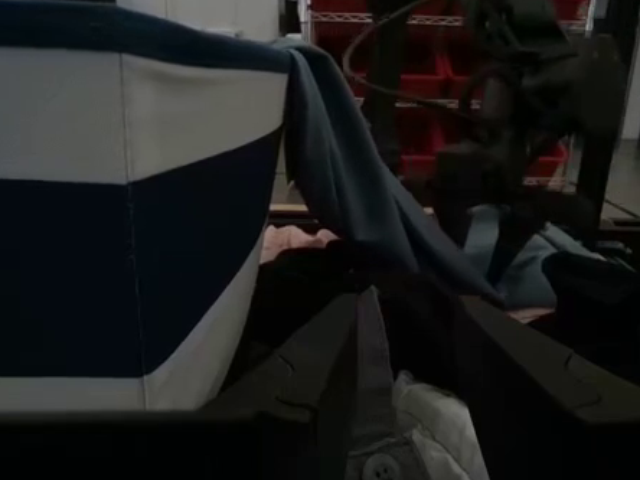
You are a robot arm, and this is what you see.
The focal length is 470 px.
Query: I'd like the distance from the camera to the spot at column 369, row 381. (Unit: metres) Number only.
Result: 0.20
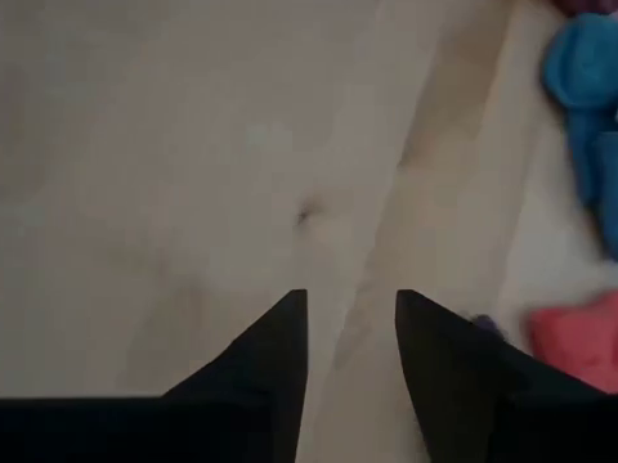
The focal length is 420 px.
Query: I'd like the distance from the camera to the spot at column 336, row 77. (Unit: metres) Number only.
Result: 0.21
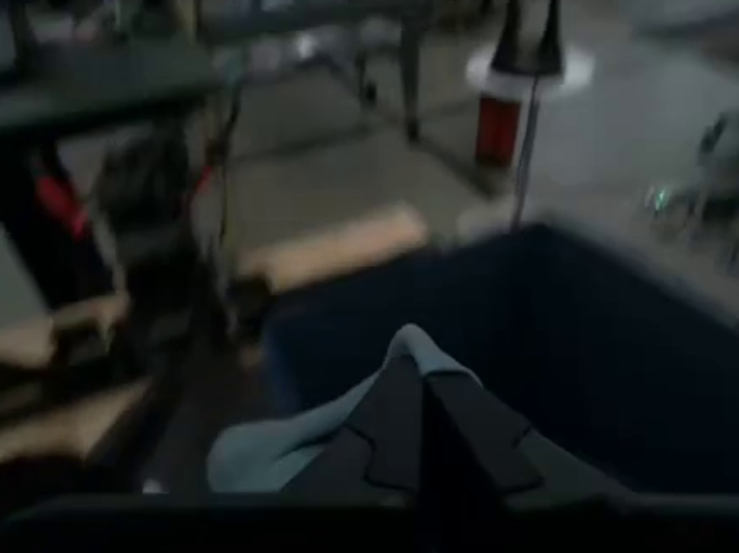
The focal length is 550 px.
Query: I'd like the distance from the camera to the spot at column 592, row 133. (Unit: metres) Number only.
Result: 2.68
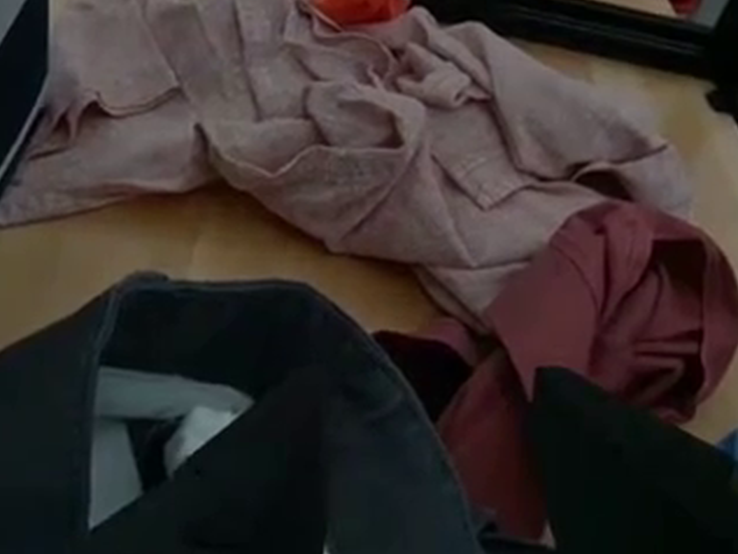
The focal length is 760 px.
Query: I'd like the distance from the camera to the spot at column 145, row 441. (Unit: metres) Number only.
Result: 0.23
